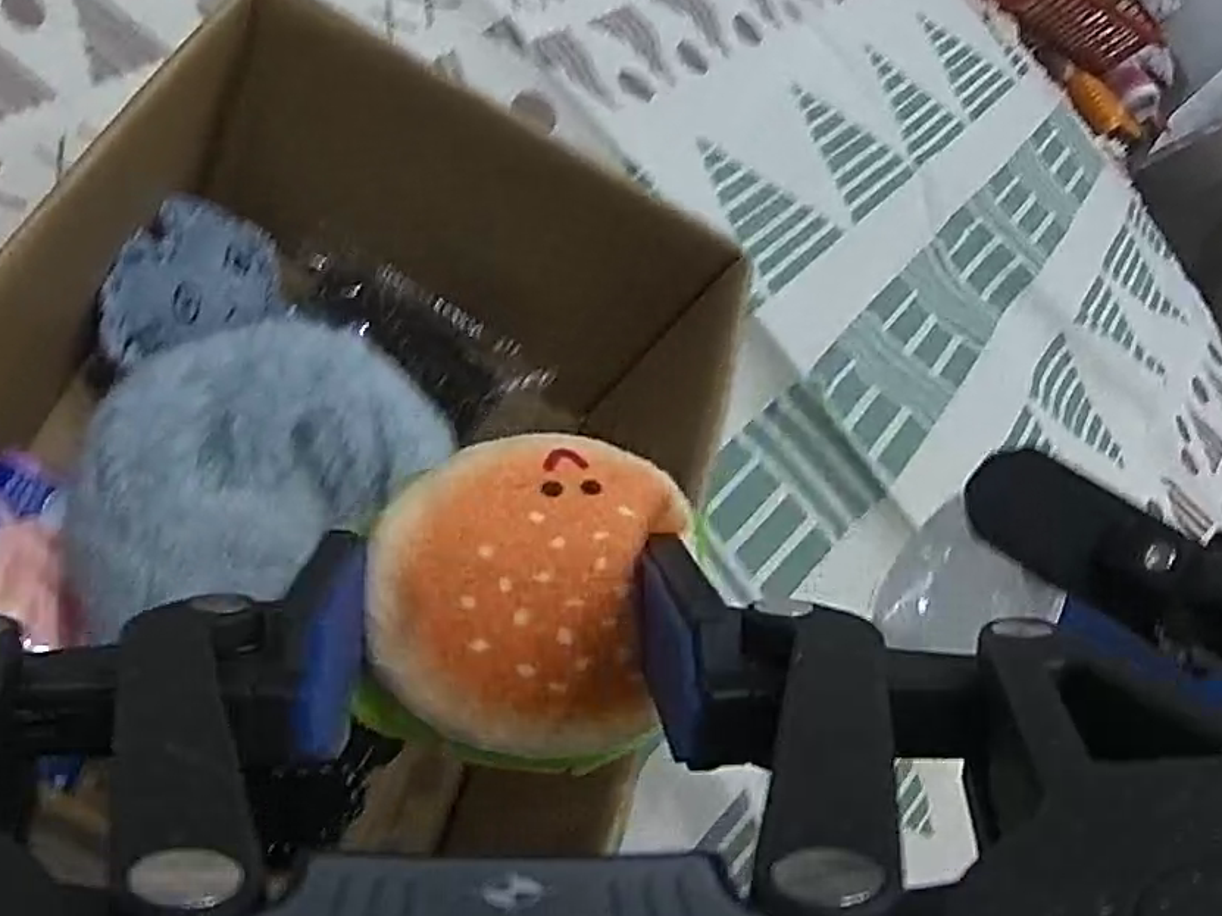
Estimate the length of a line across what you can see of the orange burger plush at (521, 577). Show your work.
True size ≈ 4.7 cm
Endpoints: (490, 766), (546, 432)
Size in pixels = √((546 − 490)² + (766 − 432)²) = 339 px
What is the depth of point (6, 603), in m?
0.218
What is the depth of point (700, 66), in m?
0.484
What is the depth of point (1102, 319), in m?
0.530
